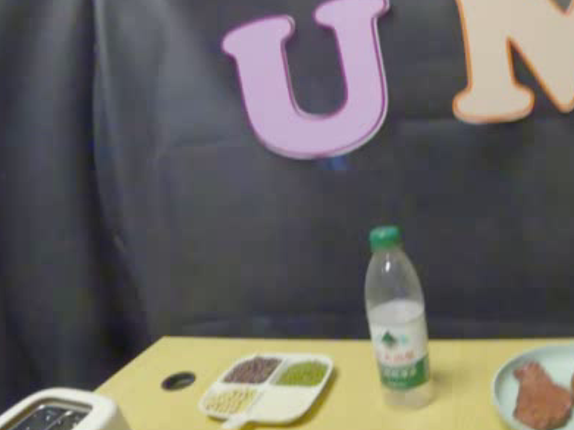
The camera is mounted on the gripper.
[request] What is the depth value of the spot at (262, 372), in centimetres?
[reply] 62.0 cm
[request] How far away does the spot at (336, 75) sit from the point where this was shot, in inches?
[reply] 27.6 in
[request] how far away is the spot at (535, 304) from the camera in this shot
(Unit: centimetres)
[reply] 63.6 cm
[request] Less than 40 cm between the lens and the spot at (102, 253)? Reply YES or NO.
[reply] NO
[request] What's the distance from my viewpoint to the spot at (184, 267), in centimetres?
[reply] 90.3 cm
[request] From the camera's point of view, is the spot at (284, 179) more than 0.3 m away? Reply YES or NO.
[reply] YES
